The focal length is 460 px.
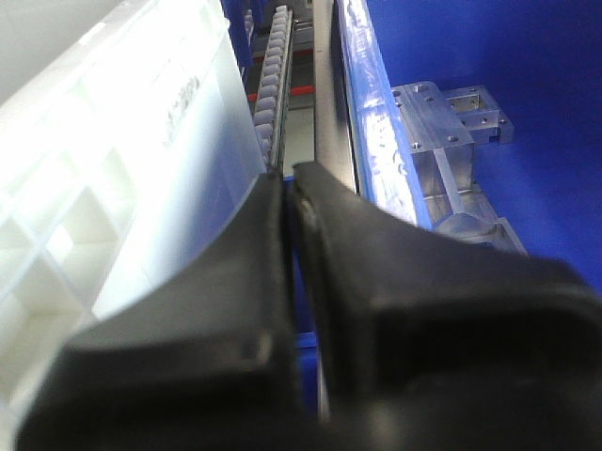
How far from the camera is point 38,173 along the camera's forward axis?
14.1cm

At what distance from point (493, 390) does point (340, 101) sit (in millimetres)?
458

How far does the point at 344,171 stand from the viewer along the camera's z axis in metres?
0.38

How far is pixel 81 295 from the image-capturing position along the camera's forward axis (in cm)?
15.5

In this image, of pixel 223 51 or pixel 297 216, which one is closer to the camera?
pixel 297 216

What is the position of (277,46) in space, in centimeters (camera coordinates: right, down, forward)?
(-3.8, -26.2, 74.8)

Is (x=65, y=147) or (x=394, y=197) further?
(x=394, y=197)

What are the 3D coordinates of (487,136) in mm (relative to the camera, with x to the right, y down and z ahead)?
(183, -72, 458)

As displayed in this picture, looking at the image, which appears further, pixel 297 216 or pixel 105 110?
pixel 105 110

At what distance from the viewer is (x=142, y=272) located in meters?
0.20

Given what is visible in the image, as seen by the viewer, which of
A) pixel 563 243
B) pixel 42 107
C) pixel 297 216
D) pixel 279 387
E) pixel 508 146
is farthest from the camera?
pixel 508 146

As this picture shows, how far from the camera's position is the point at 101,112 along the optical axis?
0.17m

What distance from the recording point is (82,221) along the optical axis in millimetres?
167

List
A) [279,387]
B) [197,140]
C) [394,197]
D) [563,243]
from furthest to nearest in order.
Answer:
[563,243], [197,140], [394,197], [279,387]

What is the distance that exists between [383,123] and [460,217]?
0.16m

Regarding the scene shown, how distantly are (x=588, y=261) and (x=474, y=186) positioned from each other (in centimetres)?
10.9

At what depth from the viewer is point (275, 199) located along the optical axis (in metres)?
0.11

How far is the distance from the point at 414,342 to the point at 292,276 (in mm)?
42

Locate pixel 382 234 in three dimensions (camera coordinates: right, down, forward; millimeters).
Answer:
(13, 4, 72)

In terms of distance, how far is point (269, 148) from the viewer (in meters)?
0.55

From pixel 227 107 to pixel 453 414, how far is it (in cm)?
31.0

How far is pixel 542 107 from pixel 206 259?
0.50m

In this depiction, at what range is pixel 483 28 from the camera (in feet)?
1.57
